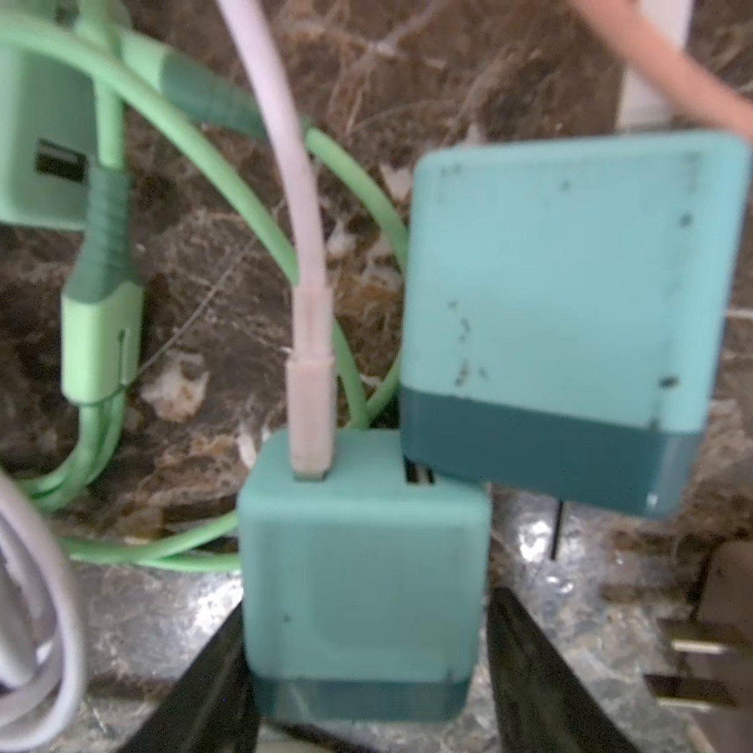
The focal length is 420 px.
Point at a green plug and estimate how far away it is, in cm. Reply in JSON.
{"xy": [104, 288], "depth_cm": 7.3}
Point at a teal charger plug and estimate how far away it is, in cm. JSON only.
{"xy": [573, 255], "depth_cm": 5.3}
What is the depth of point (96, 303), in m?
0.072
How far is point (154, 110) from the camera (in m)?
0.061
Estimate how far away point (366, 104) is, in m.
0.079
